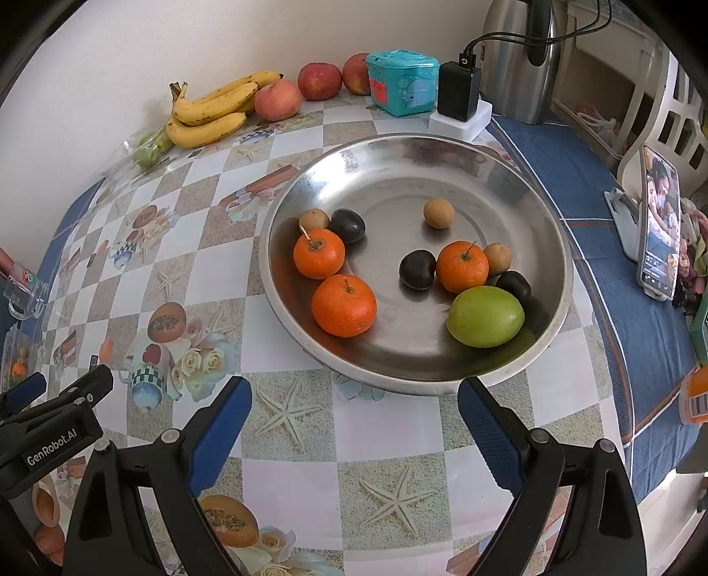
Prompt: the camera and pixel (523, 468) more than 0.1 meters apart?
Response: no

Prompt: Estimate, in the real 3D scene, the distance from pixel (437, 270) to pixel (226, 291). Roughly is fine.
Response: 0.17 meters

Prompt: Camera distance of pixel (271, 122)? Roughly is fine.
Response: 0.34 meters

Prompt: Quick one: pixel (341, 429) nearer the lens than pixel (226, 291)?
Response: yes

